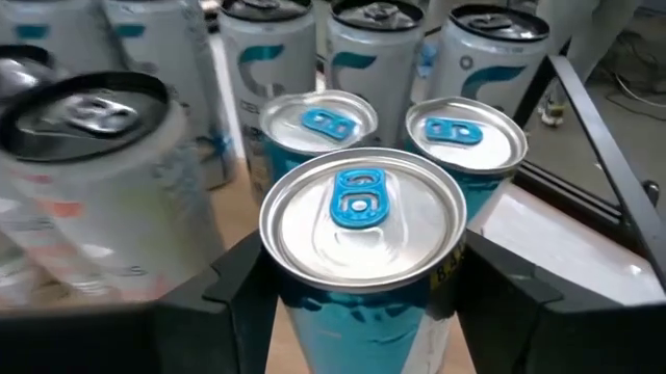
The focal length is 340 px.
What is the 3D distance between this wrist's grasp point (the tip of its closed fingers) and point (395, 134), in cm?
13.6

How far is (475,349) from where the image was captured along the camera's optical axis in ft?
0.275

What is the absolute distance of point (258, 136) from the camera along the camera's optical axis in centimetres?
23.0

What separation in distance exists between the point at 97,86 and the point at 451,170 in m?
0.140

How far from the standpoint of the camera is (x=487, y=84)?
0.608 ft

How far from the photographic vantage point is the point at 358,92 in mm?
198

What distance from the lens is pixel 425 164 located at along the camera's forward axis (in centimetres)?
9.6

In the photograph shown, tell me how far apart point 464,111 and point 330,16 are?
8.9 centimetres

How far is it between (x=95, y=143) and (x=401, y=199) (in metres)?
0.095

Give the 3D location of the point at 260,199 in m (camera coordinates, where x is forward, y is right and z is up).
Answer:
(0.279, -0.058, -0.012)

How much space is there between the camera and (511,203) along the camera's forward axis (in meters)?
0.367

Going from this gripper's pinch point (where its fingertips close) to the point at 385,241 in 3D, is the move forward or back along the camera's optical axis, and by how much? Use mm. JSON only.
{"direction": "back", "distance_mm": 30}

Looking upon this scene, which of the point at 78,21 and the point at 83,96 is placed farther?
the point at 78,21

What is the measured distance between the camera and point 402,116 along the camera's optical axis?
22.4cm

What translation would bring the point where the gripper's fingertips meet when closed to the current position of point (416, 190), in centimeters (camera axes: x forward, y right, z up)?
(-1.8, 1.3, 1.7)

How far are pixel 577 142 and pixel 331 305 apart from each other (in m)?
2.134

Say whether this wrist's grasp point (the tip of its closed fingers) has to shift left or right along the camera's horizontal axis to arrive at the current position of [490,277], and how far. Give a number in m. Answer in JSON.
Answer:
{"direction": "right", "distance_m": 0.025}

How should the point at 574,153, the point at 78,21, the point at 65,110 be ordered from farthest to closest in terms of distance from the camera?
the point at 574,153 > the point at 78,21 > the point at 65,110

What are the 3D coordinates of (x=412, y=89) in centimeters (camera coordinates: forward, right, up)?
(21.8, 5.3, 6.2)

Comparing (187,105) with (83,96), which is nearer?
(83,96)

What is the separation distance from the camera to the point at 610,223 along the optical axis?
1.108 ft

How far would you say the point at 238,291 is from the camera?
0.063 meters

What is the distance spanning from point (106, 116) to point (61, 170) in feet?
0.081

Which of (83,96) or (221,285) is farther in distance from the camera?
(83,96)

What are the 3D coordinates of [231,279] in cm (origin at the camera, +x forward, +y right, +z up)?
(6.8, -2.0, -1.9)

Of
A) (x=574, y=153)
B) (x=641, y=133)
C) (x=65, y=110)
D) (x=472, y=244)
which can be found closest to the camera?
(x=472, y=244)

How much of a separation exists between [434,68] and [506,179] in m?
0.095
